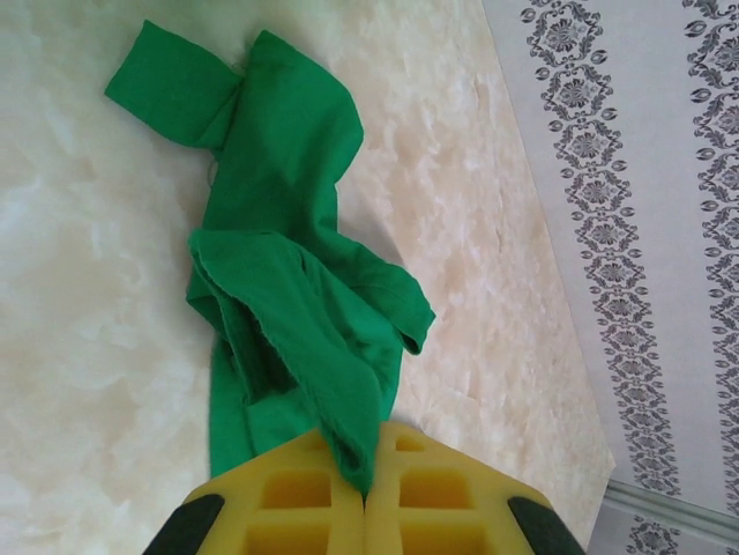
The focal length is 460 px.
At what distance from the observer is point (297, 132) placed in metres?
0.275

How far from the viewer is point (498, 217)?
50.7cm

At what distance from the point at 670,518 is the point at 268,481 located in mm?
989

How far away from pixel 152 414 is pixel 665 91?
0.513m

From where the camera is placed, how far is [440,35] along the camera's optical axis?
0.422 metres

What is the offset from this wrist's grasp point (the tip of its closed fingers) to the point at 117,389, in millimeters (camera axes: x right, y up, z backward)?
(-127, -21, -140)

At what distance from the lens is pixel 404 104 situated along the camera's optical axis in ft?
1.273

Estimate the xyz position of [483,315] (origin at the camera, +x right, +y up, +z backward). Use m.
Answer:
(0.131, -0.036, -0.491)

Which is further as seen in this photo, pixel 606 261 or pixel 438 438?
pixel 606 261

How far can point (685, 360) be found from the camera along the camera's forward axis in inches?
23.93

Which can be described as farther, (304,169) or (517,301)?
(517,301)

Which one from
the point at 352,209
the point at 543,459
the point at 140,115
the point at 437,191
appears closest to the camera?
the point at 140,115

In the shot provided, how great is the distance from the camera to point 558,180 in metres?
0.548

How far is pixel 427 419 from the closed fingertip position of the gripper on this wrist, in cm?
35.0

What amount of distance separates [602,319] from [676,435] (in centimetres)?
24.6

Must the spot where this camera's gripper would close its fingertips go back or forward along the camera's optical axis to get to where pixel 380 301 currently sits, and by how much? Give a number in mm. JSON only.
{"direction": "forward", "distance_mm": 185}

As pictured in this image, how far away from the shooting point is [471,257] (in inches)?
18.50

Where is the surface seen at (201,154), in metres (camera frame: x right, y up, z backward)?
(-0.093, 0.073, -0.262)

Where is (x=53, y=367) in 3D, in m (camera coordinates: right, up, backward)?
(-0.146, -0.041, -0.213)

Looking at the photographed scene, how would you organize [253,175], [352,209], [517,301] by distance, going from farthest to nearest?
[517,301]
[352,209]
[253,175]

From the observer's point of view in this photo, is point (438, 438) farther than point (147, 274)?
Yes

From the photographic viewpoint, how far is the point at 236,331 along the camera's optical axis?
23.7cm

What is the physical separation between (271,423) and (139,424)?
0.075 meters

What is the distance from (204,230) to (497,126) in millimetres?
372

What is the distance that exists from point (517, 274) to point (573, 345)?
0.706ft

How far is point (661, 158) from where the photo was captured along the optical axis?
47.0 cm

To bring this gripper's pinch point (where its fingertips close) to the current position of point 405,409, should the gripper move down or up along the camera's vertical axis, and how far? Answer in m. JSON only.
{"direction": "down", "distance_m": 0.079}
